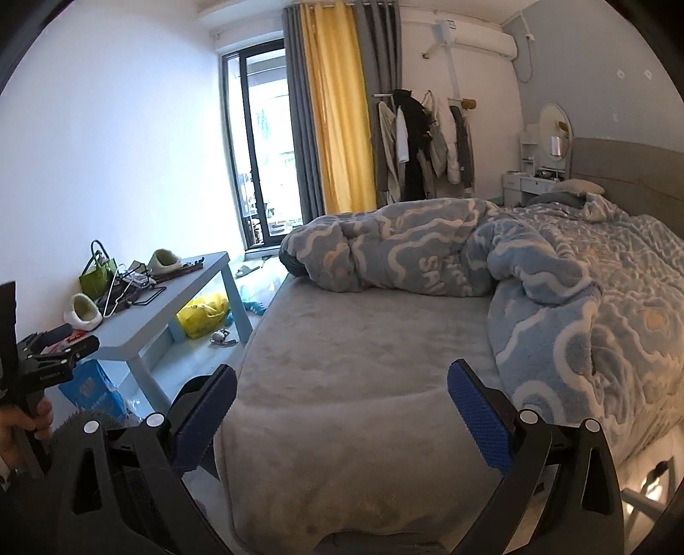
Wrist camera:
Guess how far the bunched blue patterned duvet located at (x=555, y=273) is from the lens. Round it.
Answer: About 28 centimeters.
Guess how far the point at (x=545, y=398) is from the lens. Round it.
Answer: About 20 centimeters.
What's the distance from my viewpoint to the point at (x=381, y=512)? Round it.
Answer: About 18 centimeters.
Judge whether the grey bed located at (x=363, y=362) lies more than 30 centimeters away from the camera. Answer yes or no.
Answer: Yes.
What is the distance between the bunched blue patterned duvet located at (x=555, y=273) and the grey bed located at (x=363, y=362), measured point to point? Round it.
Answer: About 31 centimeters.
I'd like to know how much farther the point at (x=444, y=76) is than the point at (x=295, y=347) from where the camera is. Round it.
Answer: About 132 centimeters.
